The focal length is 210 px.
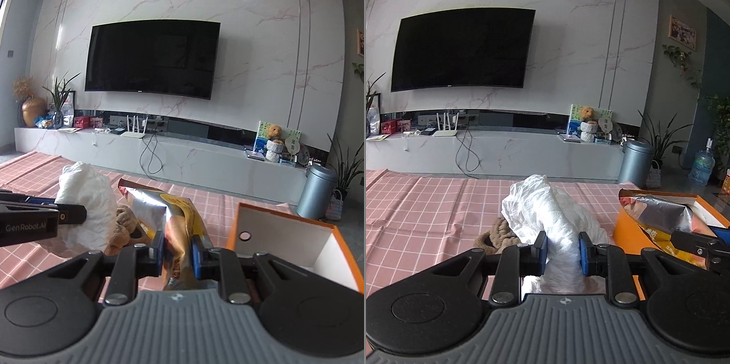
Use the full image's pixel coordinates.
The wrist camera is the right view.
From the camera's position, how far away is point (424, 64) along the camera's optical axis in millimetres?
1291

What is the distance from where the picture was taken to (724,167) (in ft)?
6.38

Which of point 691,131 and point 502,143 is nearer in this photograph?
point 502,143

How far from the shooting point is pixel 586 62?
1589 millimetres

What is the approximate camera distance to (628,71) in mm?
1658

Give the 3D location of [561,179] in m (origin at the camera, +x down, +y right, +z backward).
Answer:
(-0.018, 0.115, -1.734)

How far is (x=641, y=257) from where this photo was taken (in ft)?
0.29

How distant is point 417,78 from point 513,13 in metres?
0.94

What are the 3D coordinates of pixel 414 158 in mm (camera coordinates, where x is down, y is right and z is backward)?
(-198, -1101, -1449)

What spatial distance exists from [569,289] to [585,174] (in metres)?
1.68

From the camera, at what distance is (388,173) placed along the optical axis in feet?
1.92

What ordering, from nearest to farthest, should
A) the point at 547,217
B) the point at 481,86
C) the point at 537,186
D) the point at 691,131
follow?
1. the point at 547,217
2. the point at 537,186
3. the point at 481,86
4. the point at 691,131

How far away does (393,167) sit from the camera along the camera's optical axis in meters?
1.44

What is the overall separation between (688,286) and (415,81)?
6.387 ft

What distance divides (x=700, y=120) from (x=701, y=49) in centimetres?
90.8

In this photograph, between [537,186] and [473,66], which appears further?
[473,66]

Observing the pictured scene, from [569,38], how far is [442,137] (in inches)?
51.97

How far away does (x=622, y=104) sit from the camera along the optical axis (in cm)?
179.4

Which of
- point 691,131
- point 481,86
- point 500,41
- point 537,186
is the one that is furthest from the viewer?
point 691,131

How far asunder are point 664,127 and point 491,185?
2.05 metres

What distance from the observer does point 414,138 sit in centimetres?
139.1

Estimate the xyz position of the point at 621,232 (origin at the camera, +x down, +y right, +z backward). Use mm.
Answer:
(101, 145, -391)

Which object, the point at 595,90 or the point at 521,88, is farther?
the point at 595,90
